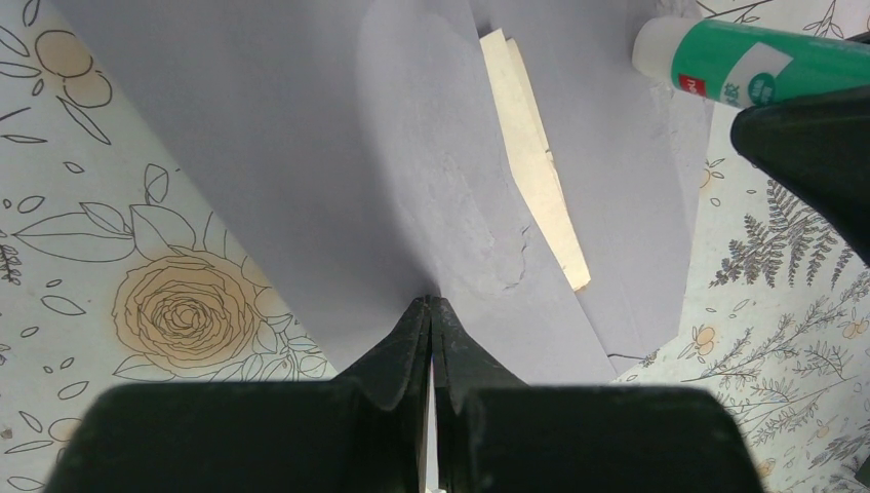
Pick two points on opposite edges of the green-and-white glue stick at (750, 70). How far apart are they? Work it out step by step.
Actual size ≈ 1.9 cm
Opposite edges: (745, 107), (757, 28)
Size in pixels = sqrt((757 - 745)^2 + (107 - 28)^2) = 80 px
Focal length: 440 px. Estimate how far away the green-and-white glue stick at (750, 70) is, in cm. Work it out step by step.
Depth = focal length * actual size / size in pixels = 440 * 1.9 / 80 = 10.4 cm
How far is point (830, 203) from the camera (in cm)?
10.1
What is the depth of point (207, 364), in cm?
13.8
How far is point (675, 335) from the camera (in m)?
0.20
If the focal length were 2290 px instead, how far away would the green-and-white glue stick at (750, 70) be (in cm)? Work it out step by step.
Depth = focal length * actual size / size in pixels = 2290 * 1.9 / 80 = 54.4 cm
